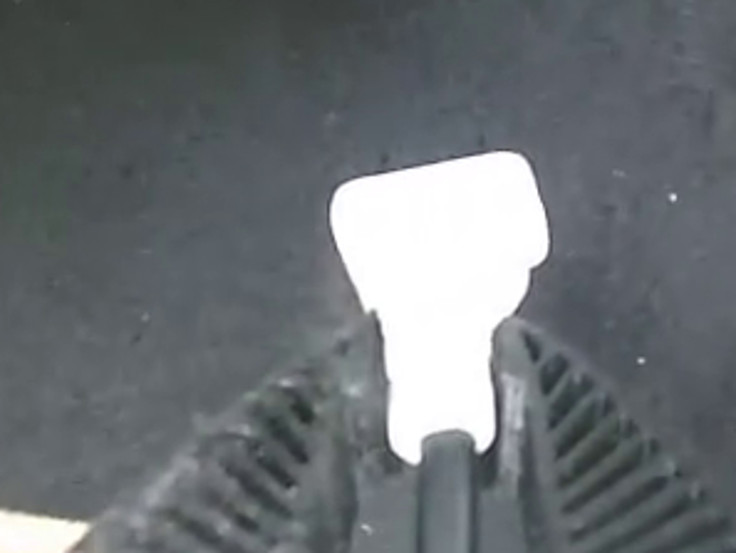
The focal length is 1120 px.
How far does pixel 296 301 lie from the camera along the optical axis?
203 mm

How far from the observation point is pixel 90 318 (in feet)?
0.659

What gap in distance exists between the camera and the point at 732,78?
0.197 meters

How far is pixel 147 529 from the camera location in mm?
98

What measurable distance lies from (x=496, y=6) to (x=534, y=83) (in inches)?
0.59

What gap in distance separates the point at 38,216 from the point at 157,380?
0.035m

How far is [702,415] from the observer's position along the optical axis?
214 millimetres

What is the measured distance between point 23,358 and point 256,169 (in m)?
0.051

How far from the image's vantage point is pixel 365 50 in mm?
192

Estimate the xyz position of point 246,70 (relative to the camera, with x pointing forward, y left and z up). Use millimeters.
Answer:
(192, 20, 35)

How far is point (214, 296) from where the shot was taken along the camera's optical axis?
0.661 ft

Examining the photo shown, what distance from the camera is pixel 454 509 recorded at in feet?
0.391

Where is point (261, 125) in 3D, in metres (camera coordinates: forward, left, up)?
(0.194, 0.018, 0.026)

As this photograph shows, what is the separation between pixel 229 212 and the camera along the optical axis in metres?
0.198

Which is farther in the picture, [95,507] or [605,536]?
[95,507]

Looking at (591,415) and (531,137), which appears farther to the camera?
(531,137)

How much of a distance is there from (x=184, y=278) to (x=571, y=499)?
113 millimetres

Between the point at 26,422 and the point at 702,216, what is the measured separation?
0.125m

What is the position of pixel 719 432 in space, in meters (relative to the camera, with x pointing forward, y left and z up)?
(0.215, -0.068, -0.031)

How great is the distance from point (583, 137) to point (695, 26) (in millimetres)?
28
